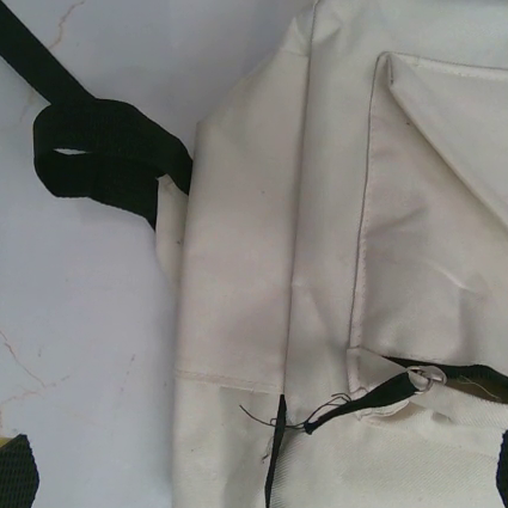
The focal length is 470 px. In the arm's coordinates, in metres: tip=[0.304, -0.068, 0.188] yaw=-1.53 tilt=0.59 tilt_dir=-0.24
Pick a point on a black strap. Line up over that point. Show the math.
Black strap: at (95, 148)
Going straight down, the gripper lands at: (212, 390)
Gap right in the image ≈ -0.055 m
Gap up in the image ≈ 0.109 m
Image right, in the arm's axes = (cos(yaw), sin(yaw)) = (cos(-1.53), sin(-1.53)) = (0.041, -0.999)
Image up, in the arm's axes = (-sin(yaw), cos(yaw)) = (0.999, 0.041)
Move = gap right · image right + gap up · image up = -0.055 · (0.041, -0.999) + 0.109 · (0.999, 0.041) = (0.107, 0.059) m
Goal = tip + move = (0.304, -0.068) + (0.107, 0.059) = (0.411, -0.009) m
Length of the move = √(0.107² + 0.059²) = 0.122 m
Already lined up (within 0.02 m)? 0.122 ≥ 0.02, so no
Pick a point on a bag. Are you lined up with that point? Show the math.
Bag: at (447, 239)
Going straight down, the gripper lands at: (212, 390)
Gap right in the image ≈ 0.102 m
Gap up in the image ≈ 0.068 m
Image right, in the arm's axes = (cos(yaw), sin(yaw)) = (cos(-1.53), sin(-1.53)) = (0.041, -0.999)
Image up, in the arm's axes = (-sin(yaw), cos(yaw)) = (0.999, 0.041)
Move = gap right · image right + gap up · image up = 0.102 · (0.041, -0.999) + 0.068 · (0.999, 0.041) = (0.072, -0.099) m
Goal = tip + move = (0.304, -0.068) + (0.072, -0.099) = (0.376, -0.167) m
Length of the move = √(0.072² + (-0.099)²) = 0.122 m
Lined up (within 0.02 m)? 0.122 ≥ 0.02, so no
